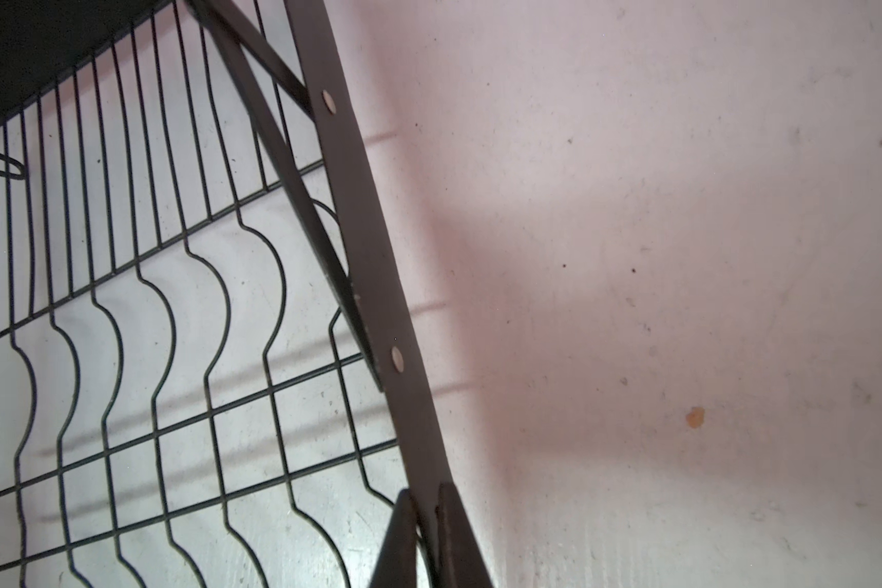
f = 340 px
Which way is the black dish rack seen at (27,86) from the fingertips, left or right, and how far? Answer in cm. A rough figure will do. Spell it out.

Twenty-four centimetres to the left

How far is the black dish rack displaced vertically from the end effector's aim, in the end effector frame? Answer in cm. A rough figure will do. Spell it out.

Eleven centimetres up

How far forward, along the gripper's axis, is the black dish rack from the tips of the jaws? Answer in cm. A rough figure will do. Spell it out.

Nineteen centimetres

